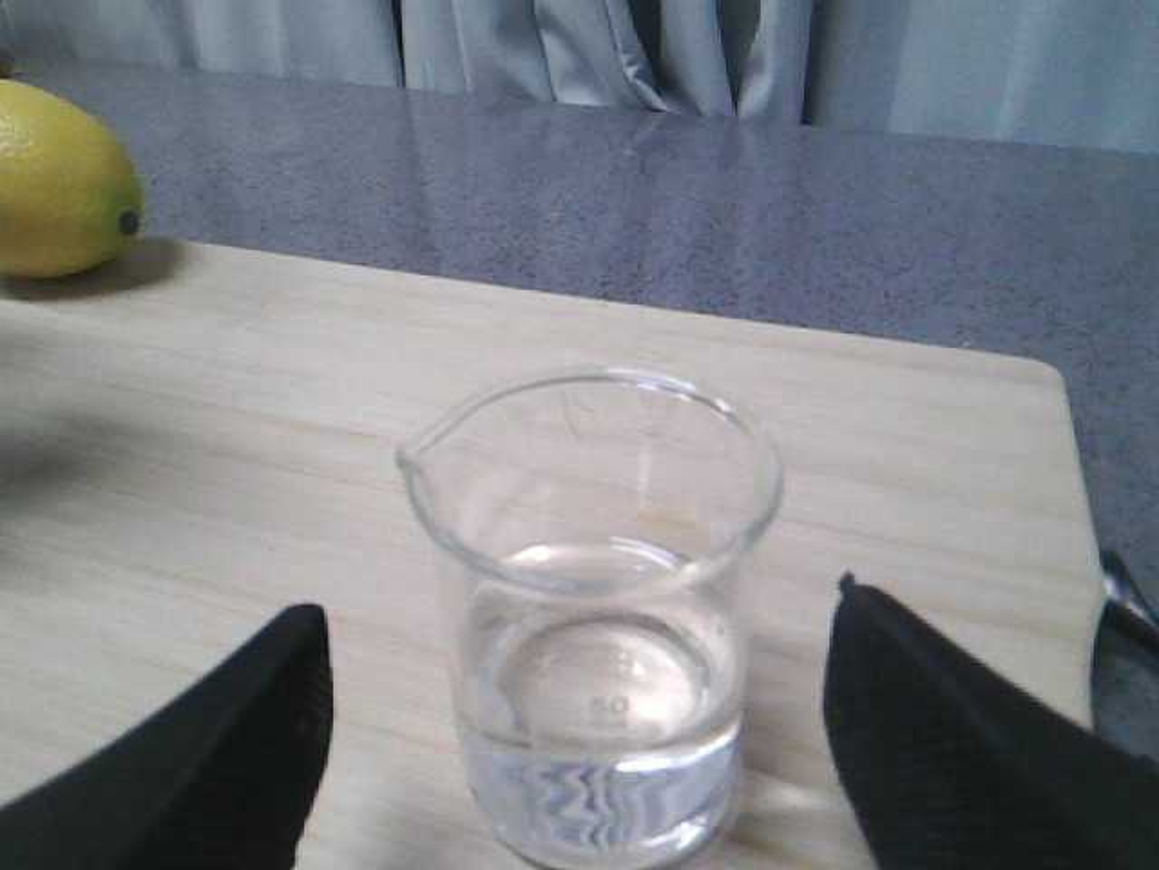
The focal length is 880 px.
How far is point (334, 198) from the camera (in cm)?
44.8
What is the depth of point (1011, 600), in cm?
17.7
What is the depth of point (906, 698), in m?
0.09
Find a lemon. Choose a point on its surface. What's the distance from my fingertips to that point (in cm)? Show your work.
Where the fingertips would meet: pixel (590, 656), depth: about 11.7 cm
Lemon: pixel (69, 189), depth: about 28.8 cm
Ahead = object depth - fingertip depth = 28.8 - 11.7 = 17.1 cm
Right of the fingertips: about -16.7 cm
Down from the fingertips: about -10.4 cm
Straight-line distance = sqrt(ahead^2 + right^2 + down^2) = sqrt(17.1^2 + (-16.7)^2 + (-10.4)^2) = 26.1 cm
